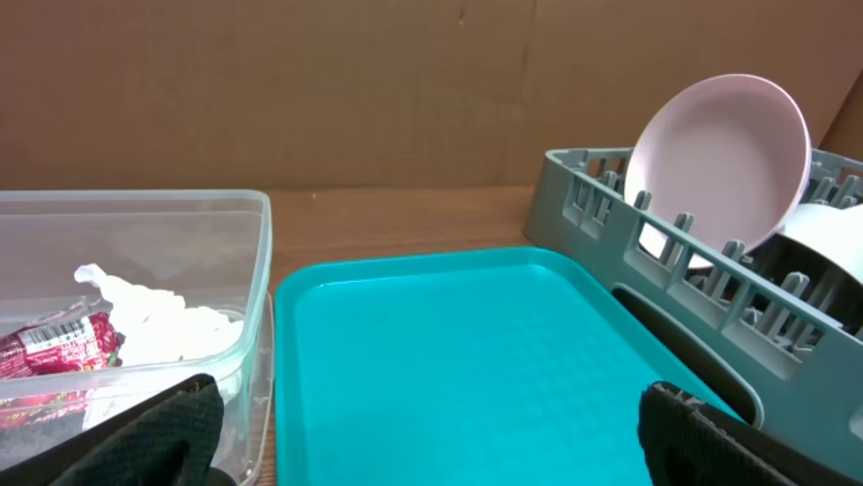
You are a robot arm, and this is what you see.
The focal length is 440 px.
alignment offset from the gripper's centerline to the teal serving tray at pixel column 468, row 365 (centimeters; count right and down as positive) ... 3, 16
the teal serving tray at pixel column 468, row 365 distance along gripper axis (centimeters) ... 19
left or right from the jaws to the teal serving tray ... right
